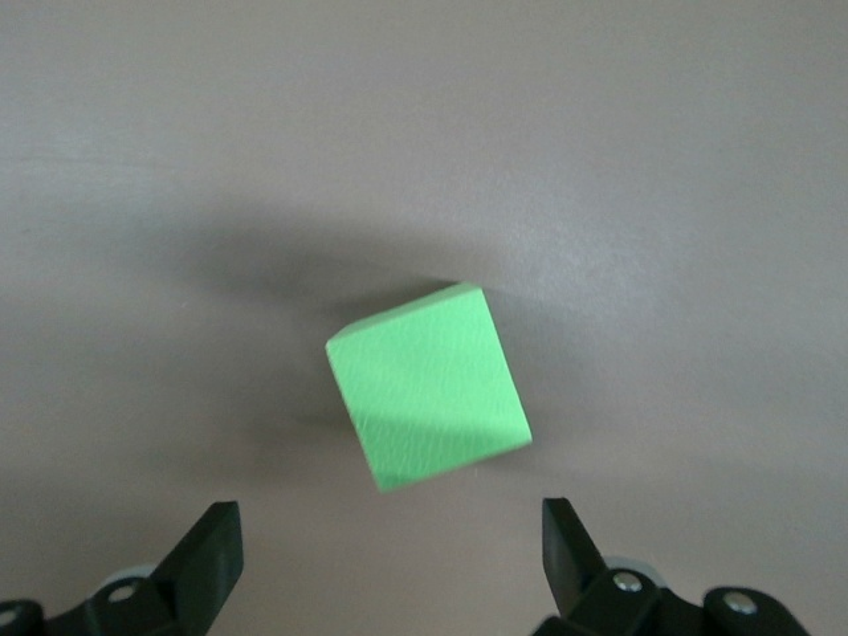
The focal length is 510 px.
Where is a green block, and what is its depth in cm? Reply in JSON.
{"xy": [419, 367], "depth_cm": 18.6}
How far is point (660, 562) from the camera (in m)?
0.25
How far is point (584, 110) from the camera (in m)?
0.23
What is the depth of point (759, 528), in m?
0.25
